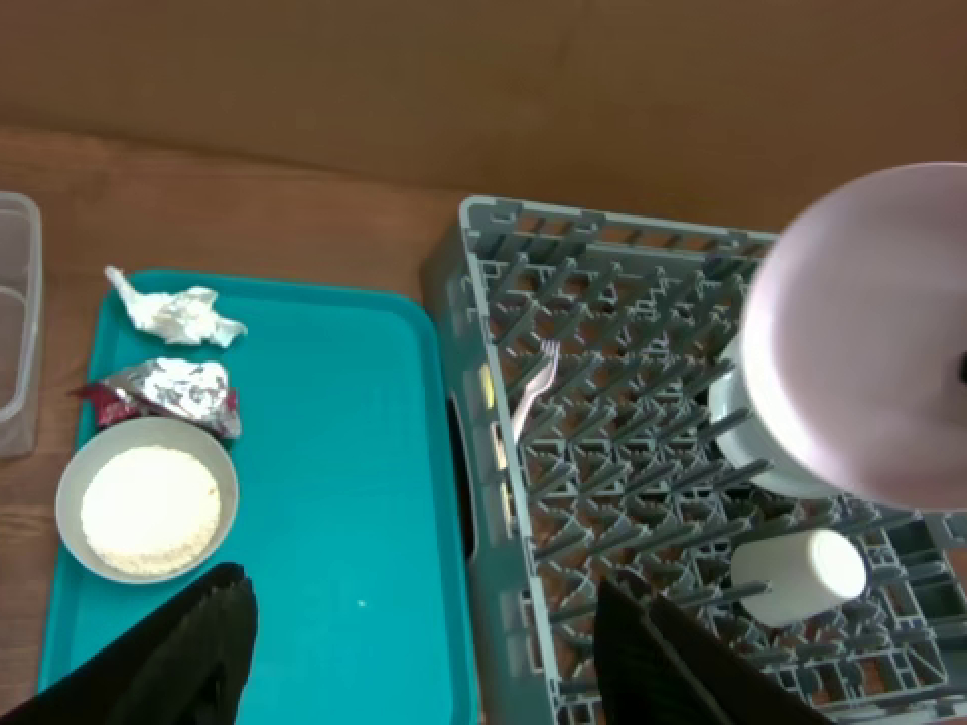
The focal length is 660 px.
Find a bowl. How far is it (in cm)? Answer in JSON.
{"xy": [172, 433], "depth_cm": 49.6}
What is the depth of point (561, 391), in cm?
65.0
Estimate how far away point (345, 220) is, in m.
0.699
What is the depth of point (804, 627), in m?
0.619
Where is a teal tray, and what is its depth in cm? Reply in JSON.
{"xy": [341, 540], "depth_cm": 53.2}
